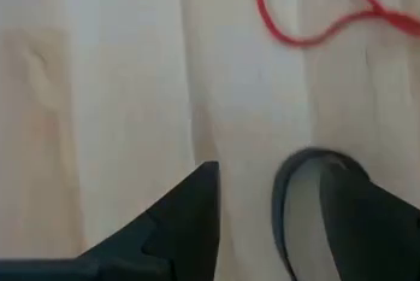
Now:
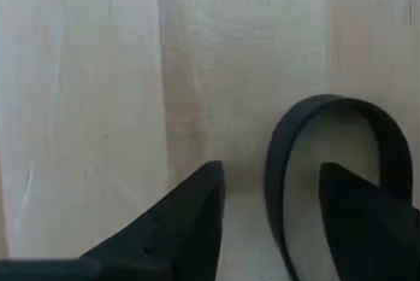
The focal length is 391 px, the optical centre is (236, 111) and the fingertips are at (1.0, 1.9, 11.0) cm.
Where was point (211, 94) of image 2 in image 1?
[228, 151]
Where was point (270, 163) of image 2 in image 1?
[273, 197]
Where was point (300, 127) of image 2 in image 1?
[293, 172]
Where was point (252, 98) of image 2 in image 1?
[257, 153]
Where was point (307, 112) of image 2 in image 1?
[299, 158]
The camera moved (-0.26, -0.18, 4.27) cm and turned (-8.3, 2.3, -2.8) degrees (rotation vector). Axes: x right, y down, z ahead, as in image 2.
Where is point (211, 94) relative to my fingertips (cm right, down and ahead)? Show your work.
Same point in image 1: (228, 151)
Lens distortion: small
Without the rotation = (228, 151) rotated by (8.3, -2.3, 2.8) degrees = (212, 93)
Shift in x = 212 − 211 = 1 px, too small to triangulate
Depth ≈ 10.5 cm
Right of the camera = (x − centre x) × depth / focal length = (211 − 236) × 10.5 / 391 = -0.7 cm
Down from the camera = (y − centre y) × depth / focal length = (94 − 111) × 10.5 / 391 = -0.5 cm
From the fingertips = (right, down, depth) − fingertips = (-0.7, -0.5, 10.5) − (1.0, 1.9, 11.0) = (-1.7, -2.4, -0.5) cm
Between the fingers? no
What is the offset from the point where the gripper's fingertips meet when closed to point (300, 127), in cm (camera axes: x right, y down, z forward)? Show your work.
Same point in image 1: (293, 172)
Lens distortion: small
Without the rotation = (293, 172) rotated by (8.3, -2.3, 2.8) degrees = (275, 117)
Shift in x = 275 − 300 = -25 px
Pixels from centre = 275 − 236 = 39 px
Depth = (focal length × move right − pixels from centre × move ahead) / shift = (391 × (-0.26) − 39 × 4.27) / (-25) = (-101.66 − 166.53) / (-25) = -268.19 / (-25) = 10.7 cm
Right of the camera = (x − centre x) × depth / focal length = (300 − 236) × 10.7 / 391 = 1.8 cm
Down from the camera = (y − centre y) × depth / focal length = (127 − 111) × 10.7 / 391 = 0.4 cm
From the fingertips = (right, down, depth) − fingertips = (1.8, 0.4, 10.7) − (1.0, 1.9, 11.0) = (0.8, -1.5, -0.3) cm
Between the fingers? maybe
